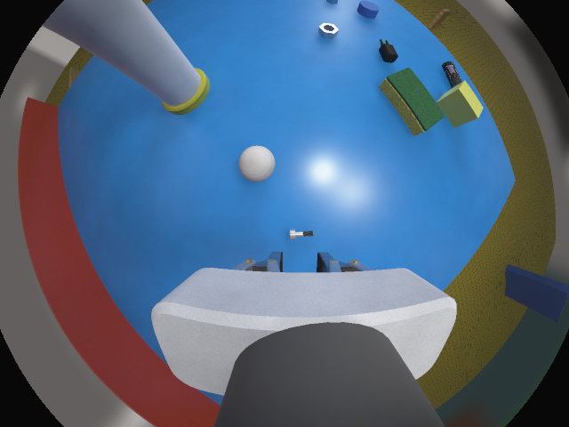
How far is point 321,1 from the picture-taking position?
9.14 inches

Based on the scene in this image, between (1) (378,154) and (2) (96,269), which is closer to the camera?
(1) (378,154)

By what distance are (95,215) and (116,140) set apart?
0.176m

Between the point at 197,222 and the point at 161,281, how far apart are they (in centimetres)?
14.4

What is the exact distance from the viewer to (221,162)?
0.267 m

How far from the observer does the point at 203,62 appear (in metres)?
0.253

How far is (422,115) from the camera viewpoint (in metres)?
0.216

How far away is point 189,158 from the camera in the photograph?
26.7cm

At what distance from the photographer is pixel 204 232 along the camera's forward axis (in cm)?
27.5

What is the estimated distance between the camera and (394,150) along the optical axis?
259mm

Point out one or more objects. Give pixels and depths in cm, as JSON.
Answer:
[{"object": "block", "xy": [460, 105], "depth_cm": 19.9}, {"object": "sponge", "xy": [412, 100], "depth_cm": 21.5}, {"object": "ball", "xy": [256, 164], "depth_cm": 21.9}, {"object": "cylinder", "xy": [367, 14], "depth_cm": 22.3}, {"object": "nut", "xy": [328, 34], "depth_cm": 23.1}, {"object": "plug", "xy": [388, 52], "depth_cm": 21.7}]

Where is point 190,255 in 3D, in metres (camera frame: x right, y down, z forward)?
(-0.152, 0.068, 0.279)

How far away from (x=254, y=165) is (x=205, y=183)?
98mm

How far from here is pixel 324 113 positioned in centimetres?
25.8

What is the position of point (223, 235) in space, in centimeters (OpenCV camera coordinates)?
(-9.1, 3.3, 27.5)

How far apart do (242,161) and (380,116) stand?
23.1 centimetres
